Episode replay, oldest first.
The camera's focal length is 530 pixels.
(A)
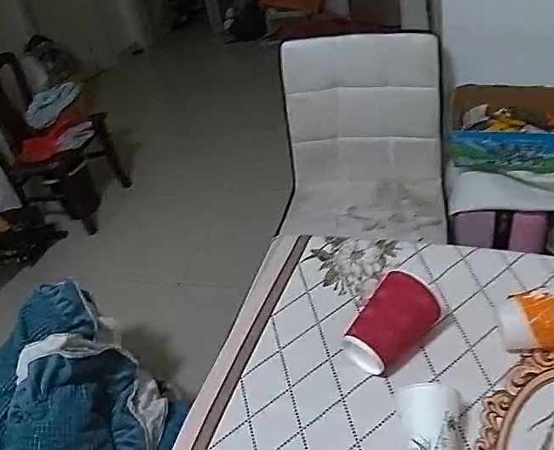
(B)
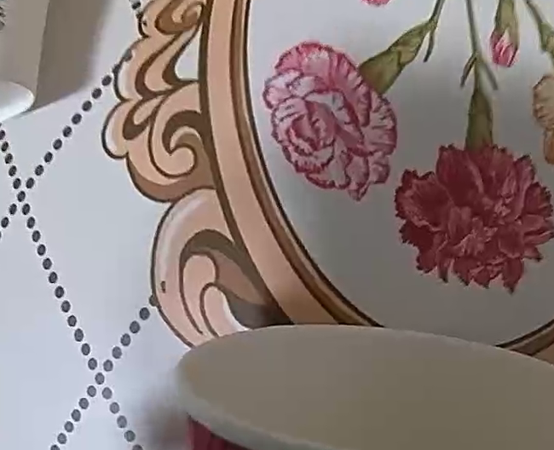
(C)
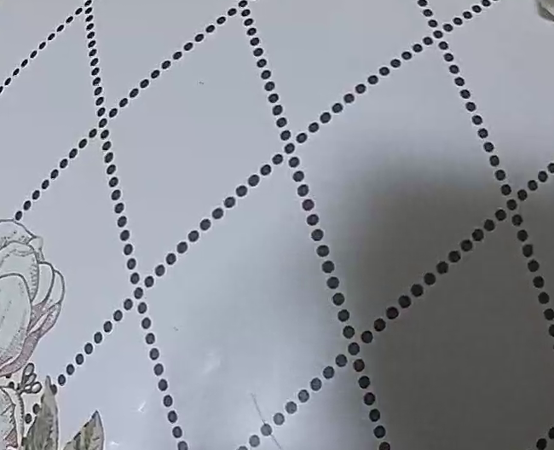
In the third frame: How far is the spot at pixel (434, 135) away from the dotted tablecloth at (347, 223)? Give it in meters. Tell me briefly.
Just about 0.04 m.
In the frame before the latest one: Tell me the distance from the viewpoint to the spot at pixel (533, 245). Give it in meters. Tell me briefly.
Somewhere near 0.14 m.
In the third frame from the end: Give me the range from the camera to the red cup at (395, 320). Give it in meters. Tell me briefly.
It's about 0.58 m away.
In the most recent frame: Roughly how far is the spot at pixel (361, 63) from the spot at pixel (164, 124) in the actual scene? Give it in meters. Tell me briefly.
It's about 0.07 m.
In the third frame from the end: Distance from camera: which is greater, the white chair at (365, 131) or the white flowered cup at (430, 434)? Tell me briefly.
The white chair, by depth.
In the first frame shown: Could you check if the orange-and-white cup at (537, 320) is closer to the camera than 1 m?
yep
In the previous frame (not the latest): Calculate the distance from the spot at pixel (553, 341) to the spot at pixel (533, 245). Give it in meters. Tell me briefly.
Roughly 0.03 m.
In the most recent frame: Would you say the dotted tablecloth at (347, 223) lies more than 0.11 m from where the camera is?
yep
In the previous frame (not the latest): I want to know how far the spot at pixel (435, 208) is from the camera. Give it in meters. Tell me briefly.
Roughly 0.15 m from the viewpoint.
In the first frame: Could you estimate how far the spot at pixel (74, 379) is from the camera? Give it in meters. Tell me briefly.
That's 0.96 m.
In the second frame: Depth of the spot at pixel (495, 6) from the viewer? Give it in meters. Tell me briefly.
Close to 0.15 m.
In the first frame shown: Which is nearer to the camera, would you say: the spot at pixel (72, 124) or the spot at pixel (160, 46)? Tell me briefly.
Looks like the spot at pixel (72, 124).
